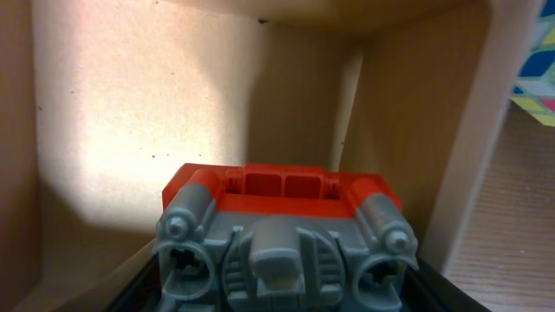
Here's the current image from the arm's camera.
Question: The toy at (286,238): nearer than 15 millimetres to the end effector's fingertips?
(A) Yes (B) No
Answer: (B)

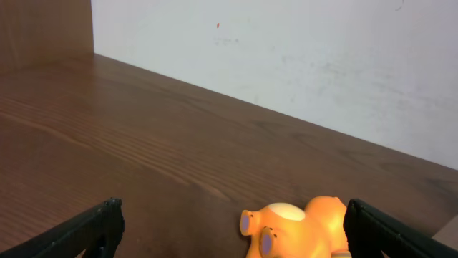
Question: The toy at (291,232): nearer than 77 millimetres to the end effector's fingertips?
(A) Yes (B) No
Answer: (B)

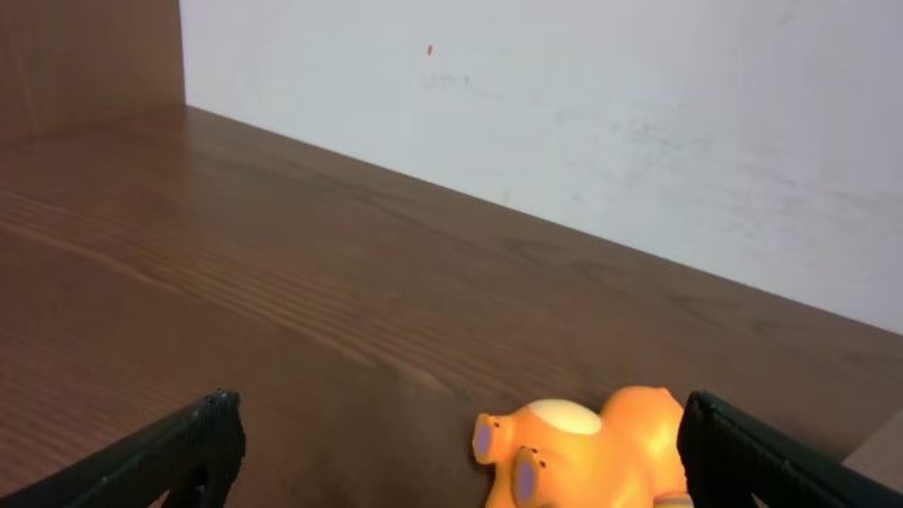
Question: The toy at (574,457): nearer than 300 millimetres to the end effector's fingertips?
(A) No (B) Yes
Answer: (B)

